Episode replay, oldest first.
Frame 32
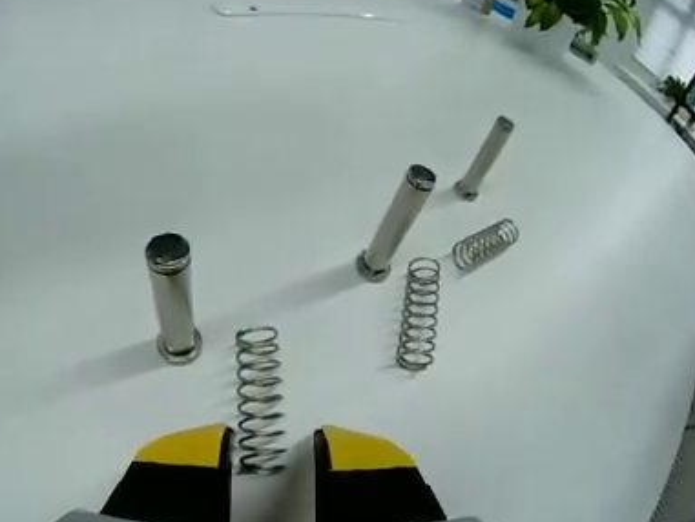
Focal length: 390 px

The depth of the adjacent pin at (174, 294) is ten centimetres.
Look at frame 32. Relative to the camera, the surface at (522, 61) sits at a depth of sixty centimetres.
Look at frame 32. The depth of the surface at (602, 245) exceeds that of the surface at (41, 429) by eighteen centimetres.
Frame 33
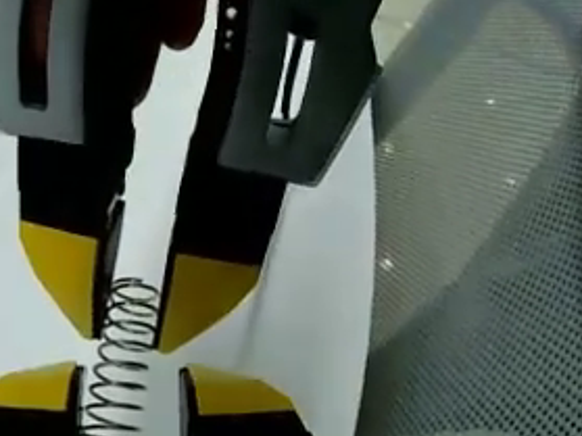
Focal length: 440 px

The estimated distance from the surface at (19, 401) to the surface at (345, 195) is twenty-three centimetres.
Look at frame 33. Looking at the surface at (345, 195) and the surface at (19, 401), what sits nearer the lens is the surface at (19, 401).
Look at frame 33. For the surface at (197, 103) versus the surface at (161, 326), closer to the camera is the surface at (161, 326).
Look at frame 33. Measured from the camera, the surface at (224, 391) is ten centimetres away.
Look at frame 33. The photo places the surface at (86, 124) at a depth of eight centimetres.
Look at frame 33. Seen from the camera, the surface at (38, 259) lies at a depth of ten centimetres.
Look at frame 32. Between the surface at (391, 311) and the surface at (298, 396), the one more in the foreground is the surface at (298, 396).
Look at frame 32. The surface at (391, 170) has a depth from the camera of twenty-four centimetres.
